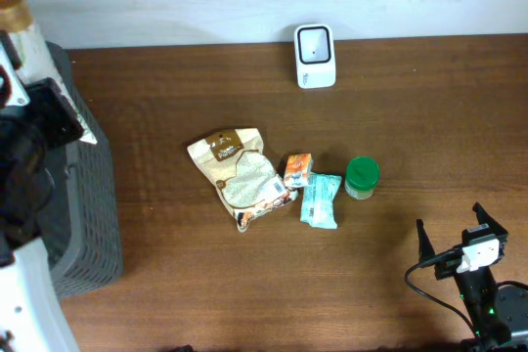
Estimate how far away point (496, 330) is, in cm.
62.7
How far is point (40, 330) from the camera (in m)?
0.35
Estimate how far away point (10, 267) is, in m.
0.34
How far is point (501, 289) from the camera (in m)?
0.61
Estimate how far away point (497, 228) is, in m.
0.71
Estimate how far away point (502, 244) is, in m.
0.73
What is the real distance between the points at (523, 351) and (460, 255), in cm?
15.8
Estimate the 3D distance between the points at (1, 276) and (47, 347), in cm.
6.7
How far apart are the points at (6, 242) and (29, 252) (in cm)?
2.6
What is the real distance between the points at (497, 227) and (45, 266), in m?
0.62
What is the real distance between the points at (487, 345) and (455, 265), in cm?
12.1
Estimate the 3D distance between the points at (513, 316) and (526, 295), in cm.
3.5
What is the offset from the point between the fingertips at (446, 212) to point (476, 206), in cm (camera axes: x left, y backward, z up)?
-4.7, 1.3, 1.1
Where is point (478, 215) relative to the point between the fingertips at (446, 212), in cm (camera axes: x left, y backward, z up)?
-5.4, 0.5, -0.5
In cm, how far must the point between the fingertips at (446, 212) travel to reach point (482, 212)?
5.8
